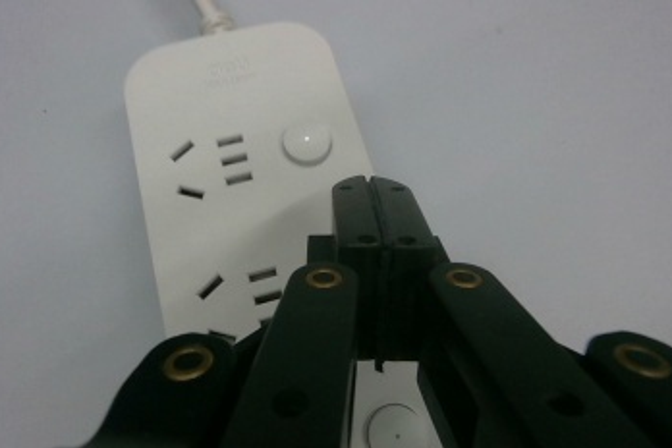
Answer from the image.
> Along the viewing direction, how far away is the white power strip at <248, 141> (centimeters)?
Close to 13 cm.
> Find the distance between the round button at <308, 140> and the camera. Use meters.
I'd say 0.13 m.
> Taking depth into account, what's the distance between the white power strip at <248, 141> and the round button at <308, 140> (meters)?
The distance is about 0.02 m.
